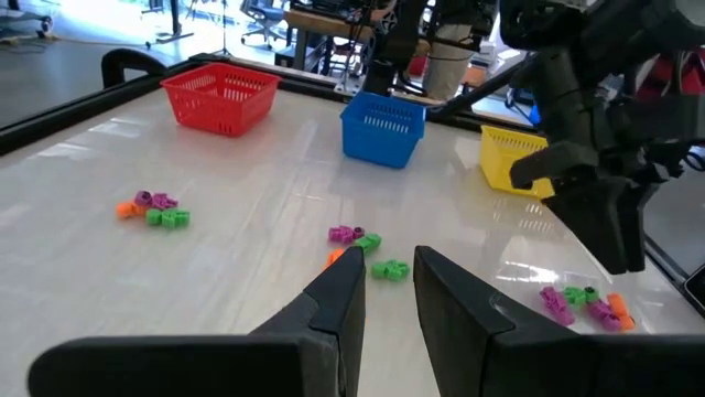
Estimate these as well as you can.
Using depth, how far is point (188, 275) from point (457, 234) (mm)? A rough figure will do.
276 mm
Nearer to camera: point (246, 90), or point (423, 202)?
point (423, 202)
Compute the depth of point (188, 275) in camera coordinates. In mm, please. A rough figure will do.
275 mm
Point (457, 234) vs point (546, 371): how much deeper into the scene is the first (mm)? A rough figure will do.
360 mm
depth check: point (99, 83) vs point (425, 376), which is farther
point (99, 83)
